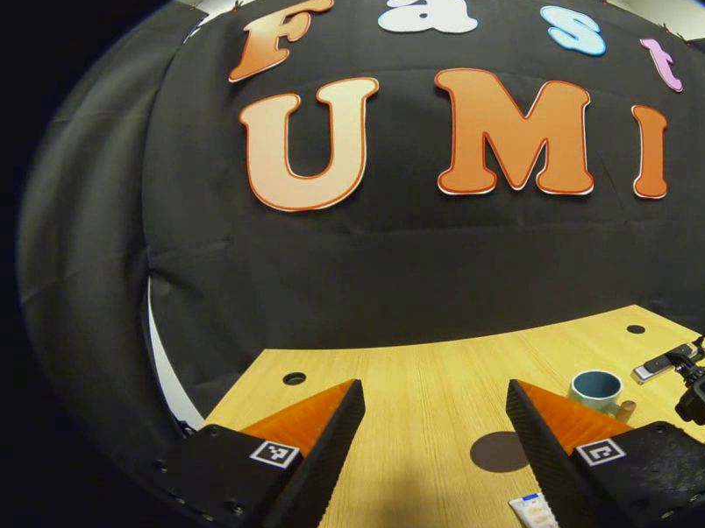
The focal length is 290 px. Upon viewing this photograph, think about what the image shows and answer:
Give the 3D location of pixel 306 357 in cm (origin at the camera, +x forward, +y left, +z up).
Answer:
(73.2, 14.0, -28.7)

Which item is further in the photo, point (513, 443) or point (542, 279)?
point (542, 279)

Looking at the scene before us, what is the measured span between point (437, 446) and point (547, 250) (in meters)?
0.560

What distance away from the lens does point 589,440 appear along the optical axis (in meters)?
0.052

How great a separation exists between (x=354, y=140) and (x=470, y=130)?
9.72 inches

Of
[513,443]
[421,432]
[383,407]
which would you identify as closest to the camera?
[513,443]

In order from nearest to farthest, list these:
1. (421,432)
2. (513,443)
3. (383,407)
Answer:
(513,443) < (421,432) < (383,407)

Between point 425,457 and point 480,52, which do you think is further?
point 480,52

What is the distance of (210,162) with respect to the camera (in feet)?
2.039

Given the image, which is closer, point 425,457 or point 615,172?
point 425,457

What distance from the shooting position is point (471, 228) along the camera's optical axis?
1.889 feet

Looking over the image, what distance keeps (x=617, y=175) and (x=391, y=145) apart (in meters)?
0.597

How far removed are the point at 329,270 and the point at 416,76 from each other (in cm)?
54.3

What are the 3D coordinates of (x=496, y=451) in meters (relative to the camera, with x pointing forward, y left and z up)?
(0.284, -0.182, -0.320)

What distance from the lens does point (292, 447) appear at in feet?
0.256

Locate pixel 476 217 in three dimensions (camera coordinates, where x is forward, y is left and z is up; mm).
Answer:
(564, -269, 118)

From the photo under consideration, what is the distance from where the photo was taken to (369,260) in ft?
2.098

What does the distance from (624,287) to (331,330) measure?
0.900 m

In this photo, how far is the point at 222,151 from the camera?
1.988ft

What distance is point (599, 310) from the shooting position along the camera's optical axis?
23.34 inches

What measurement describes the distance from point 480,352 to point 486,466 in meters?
0.369

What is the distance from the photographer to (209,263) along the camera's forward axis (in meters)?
0.713

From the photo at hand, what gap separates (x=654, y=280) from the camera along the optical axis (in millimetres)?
516
